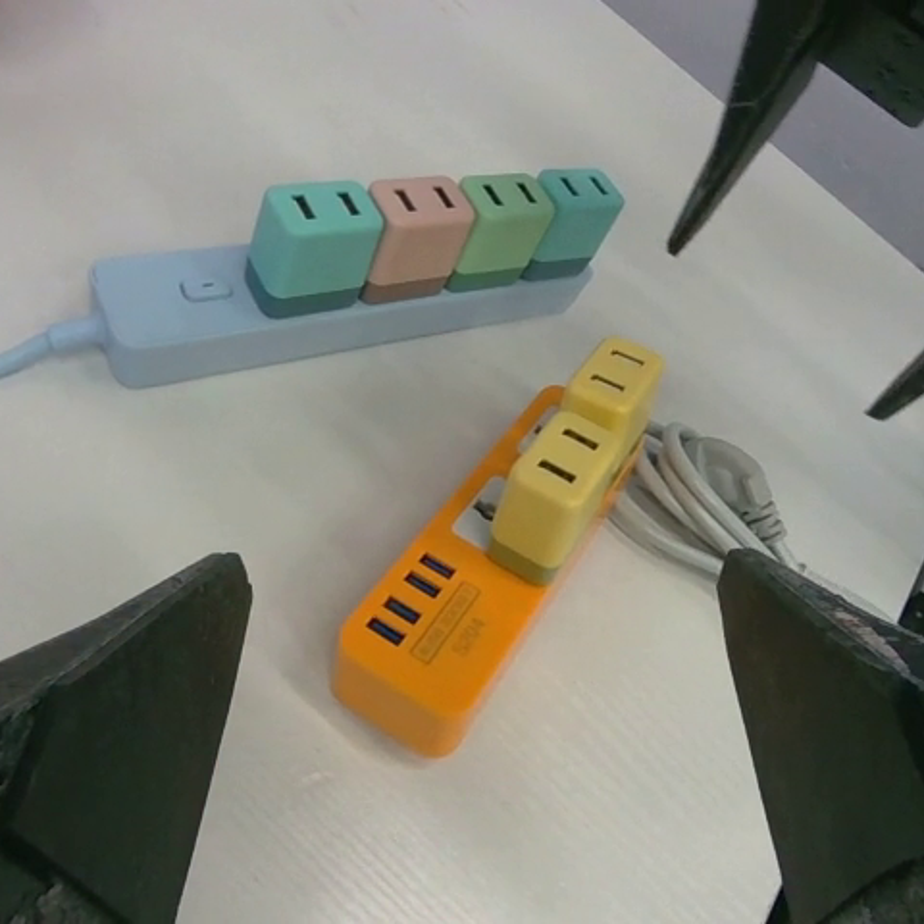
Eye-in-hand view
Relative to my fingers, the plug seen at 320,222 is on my left.
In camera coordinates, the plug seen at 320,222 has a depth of 29.4 centimetres.
